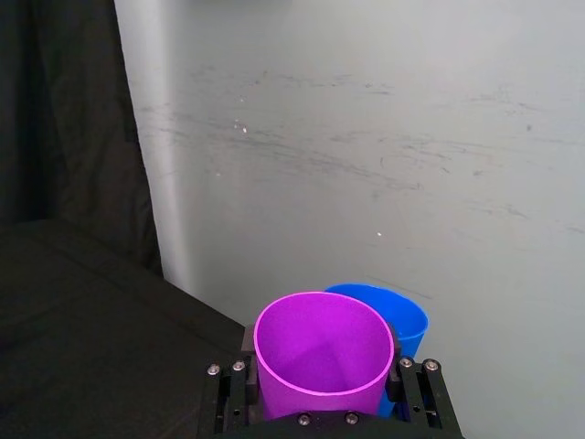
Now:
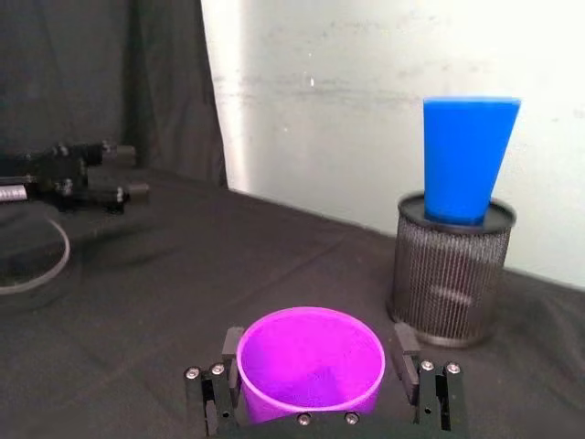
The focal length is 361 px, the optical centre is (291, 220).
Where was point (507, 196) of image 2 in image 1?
[440, 281]
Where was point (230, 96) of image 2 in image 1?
[160, 130]
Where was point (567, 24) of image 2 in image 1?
[501, 118]
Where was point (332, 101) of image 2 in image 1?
[265, 154]
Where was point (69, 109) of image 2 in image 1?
out of view
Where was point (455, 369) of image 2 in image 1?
on the gripper
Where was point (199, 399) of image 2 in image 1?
on the gripper
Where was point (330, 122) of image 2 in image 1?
[263, 175]
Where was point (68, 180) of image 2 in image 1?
out of view
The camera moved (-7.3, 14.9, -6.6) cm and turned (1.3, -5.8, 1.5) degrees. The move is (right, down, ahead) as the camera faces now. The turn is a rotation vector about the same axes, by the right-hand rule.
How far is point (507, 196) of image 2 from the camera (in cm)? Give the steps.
In image 1: (440, 281)
Lens distortion: small
Corrected for the turn = (440, 281) rotated by (-1.3, 5.8, -1.5) degrees = (487, 288)
Disparity in y = 288 - 196 = 92 px
Pixels from centre = 288 - 220 = 68 px
Depth = (focal length · move down - pixels from centre · move ahead) / disparity = (361 · 14.9 - 68 · (-6.6)) / 92 = (5378.9 - (-448.8)) / 92 = 5827.7 / 92 = 63.3 cm
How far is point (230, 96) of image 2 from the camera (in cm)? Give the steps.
In image 1: (160, 130)
Lens distortion: small
Corrected for the turn = (160, 130) rotated by (-1.3, 5.8, -1.5) degrees = (198, 144)
Disparity in y = 144 - 96 = 48 px
Pixels from centre = 144 - 220 = -76 px
Depth = (focal length · move down - pixels from centre · move ahead) / disparity = (361 · 14.9 - (-76) · (-6.6)) / 48 = (5378.9 - 501.6) / 48 = 4877.3 / 48 = 101.6 cm
